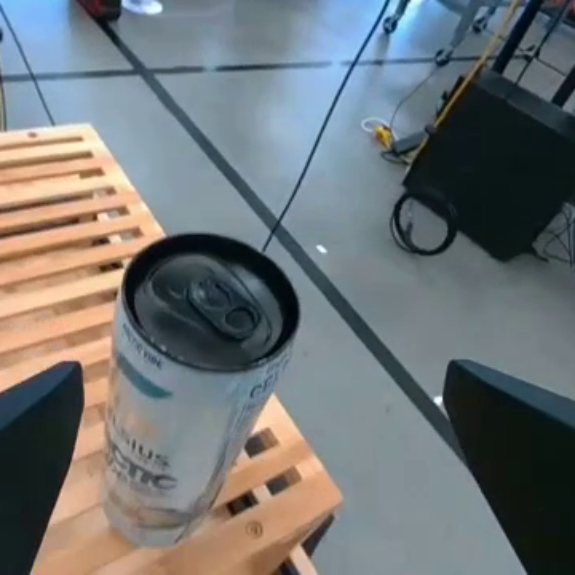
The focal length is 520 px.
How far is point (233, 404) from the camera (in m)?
0.152
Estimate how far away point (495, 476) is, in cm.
9.0
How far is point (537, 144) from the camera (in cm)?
195.1
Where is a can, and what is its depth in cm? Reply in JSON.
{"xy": [205, 321], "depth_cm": 15.1}
